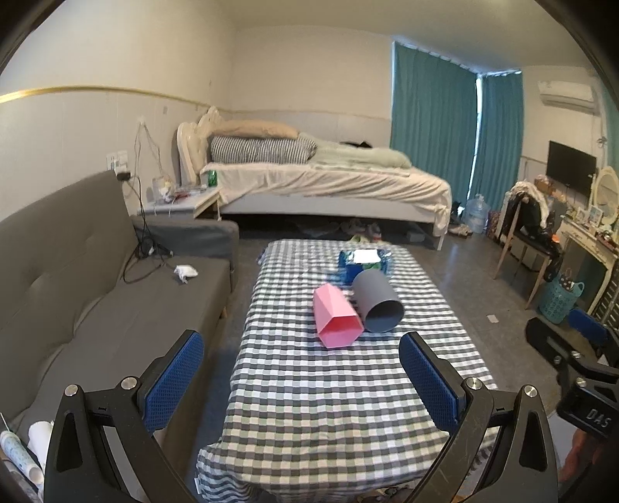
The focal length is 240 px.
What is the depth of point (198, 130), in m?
1.570
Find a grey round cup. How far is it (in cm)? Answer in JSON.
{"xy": [372, 303], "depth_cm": 33.9}
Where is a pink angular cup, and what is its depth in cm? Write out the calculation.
Pixel: (338, 324)
Endpoints: (317, 327), (351, 305)
Size in pixels = √((351 − 317)² + (327 − 305)²) = 40 px
Real size ≈ 5.9 cm
Depth = focal length × real size / size in pixels = 240 × 5.9 / 40 = 35.4 cm
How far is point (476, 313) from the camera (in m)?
1.126
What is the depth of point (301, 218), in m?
2.057
